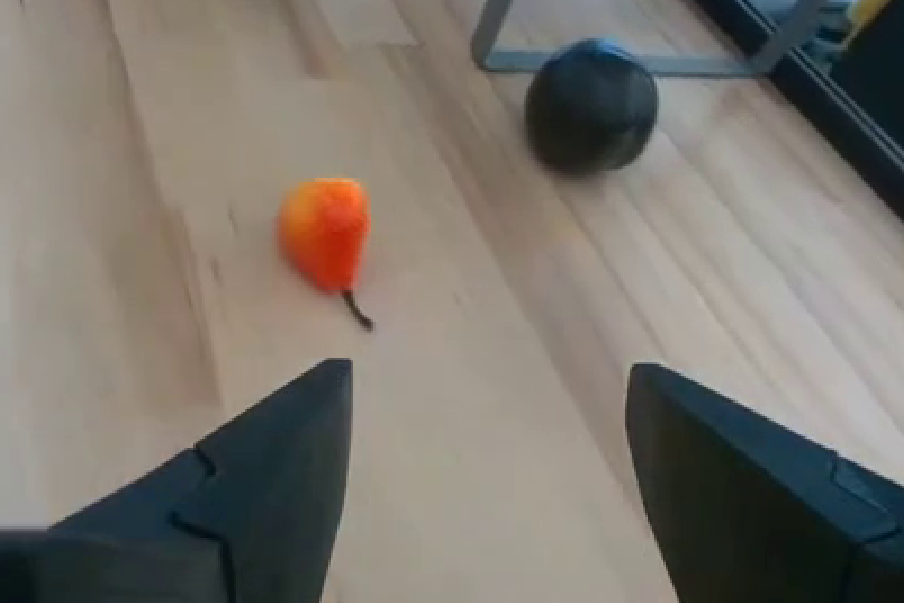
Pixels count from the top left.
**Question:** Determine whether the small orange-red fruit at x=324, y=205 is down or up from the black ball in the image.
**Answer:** down

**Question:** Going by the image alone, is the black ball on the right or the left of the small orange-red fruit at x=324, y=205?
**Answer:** right

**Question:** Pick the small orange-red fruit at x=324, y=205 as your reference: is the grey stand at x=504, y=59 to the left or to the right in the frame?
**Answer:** right

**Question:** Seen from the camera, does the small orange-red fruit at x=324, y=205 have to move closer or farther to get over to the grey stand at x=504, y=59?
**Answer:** farther

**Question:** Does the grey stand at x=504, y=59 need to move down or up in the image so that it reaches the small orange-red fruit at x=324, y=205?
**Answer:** down

